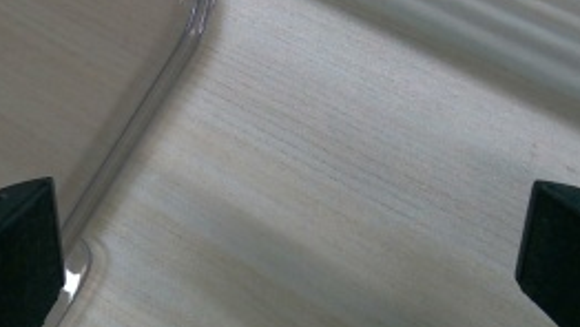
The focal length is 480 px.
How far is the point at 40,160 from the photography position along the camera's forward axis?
13.8cm

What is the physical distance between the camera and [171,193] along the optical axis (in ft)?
0.439

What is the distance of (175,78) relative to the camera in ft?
0.463

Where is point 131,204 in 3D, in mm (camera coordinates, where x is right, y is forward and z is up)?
(-45, 134, -12)

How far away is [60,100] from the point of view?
14.2cm

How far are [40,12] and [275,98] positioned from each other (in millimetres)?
83

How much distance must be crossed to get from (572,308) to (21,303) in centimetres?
9.0

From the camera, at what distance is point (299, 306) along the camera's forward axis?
126 mm

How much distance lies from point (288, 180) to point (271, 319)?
0.037 m

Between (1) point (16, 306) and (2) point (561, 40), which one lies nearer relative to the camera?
(1) point (16, 306)

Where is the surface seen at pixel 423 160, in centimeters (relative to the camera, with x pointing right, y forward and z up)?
(3.5, 13.2, 0.1)

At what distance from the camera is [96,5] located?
14.8 centimetres

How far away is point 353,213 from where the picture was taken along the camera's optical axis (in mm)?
130

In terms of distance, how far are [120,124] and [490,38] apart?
0.353ft

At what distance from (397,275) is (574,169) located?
53mm

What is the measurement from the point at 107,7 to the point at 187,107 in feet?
0.144

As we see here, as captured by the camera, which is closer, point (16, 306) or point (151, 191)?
point (16, 306)

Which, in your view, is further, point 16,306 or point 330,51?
point 330,51

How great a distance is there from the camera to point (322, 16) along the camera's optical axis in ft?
0.467

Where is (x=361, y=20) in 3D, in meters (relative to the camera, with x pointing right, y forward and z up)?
(0.020, 0.141, 0.041)

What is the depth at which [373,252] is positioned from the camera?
0.418ft
